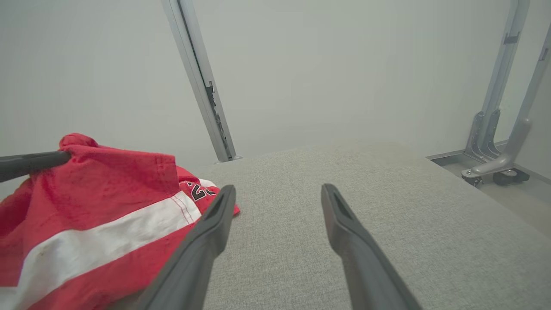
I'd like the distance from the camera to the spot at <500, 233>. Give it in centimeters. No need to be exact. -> Around 20cm.
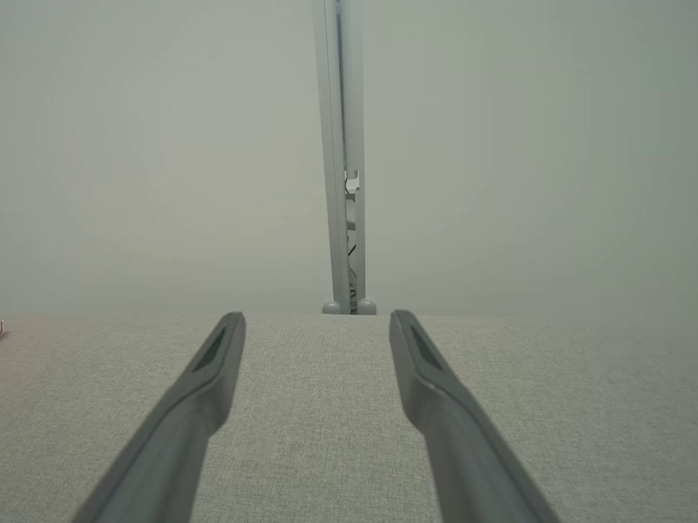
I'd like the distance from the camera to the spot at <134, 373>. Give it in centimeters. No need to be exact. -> Around 31cm.
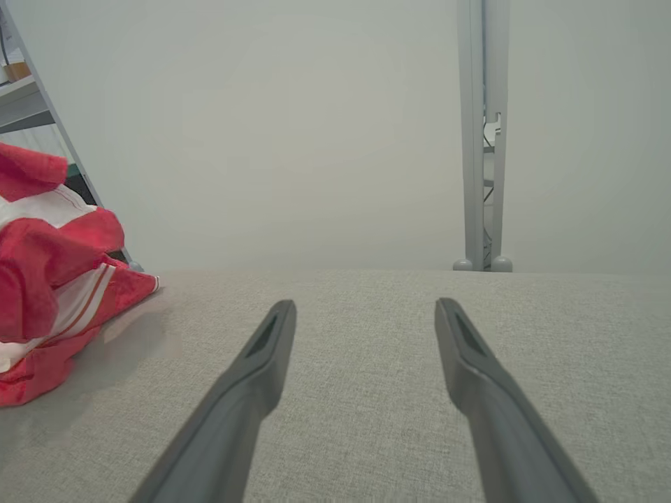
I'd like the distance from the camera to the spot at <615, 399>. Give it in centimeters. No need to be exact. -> Around 19cm.
